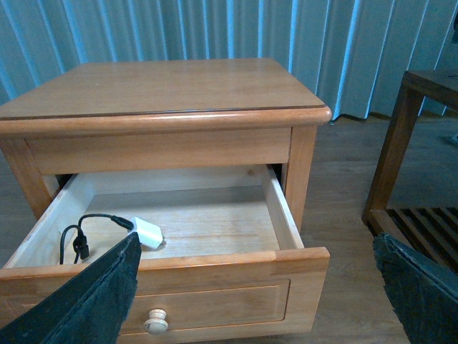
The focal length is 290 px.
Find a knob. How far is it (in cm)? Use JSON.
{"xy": [156, 325], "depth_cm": 29.8}
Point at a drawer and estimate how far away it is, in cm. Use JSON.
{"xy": [234, 274], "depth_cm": 29.1}
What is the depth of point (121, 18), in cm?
131.9
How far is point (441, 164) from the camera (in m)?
1.25
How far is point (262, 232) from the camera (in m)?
0.46
